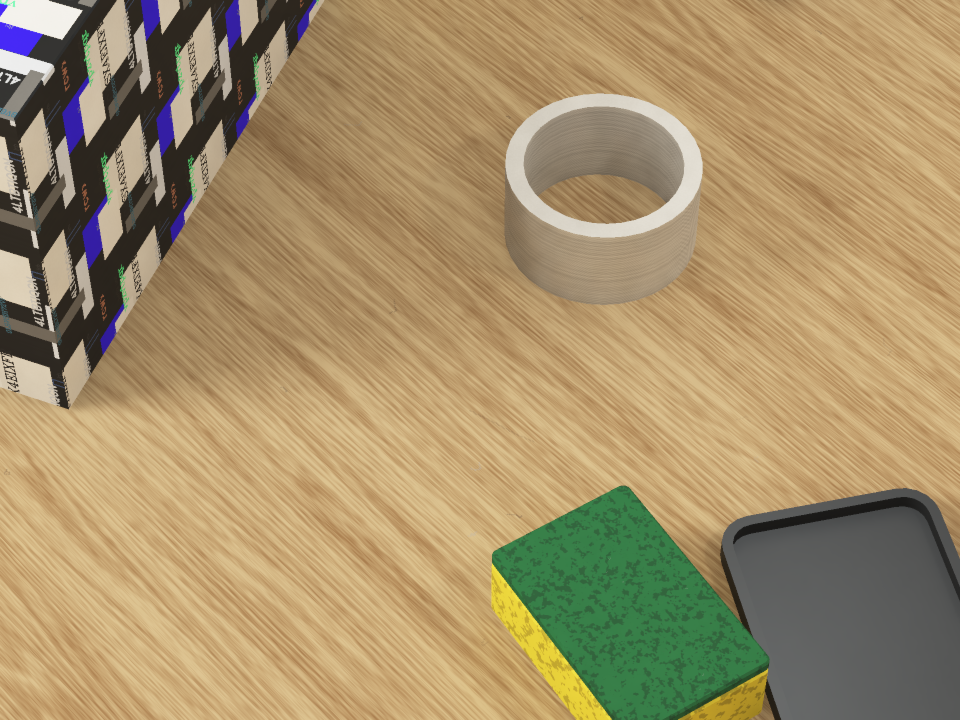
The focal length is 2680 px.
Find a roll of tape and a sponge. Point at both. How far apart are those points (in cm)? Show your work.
Roll of tape: at (602, 150), depth ≈ 131.3 cm
Sponge: at (625, 619), depth ≈ 111.3 cm
Gap in the image plane ≈ 21.0 cm
Depth gap = 131.3 - 111.3 = 20.0 cm
Distance = √(gap in the image plane² + depth gap²) = √(21.0² + 20.0²) = 29.0 cm
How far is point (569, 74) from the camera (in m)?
1.371
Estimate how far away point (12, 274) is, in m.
1.168
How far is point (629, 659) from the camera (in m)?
1.100
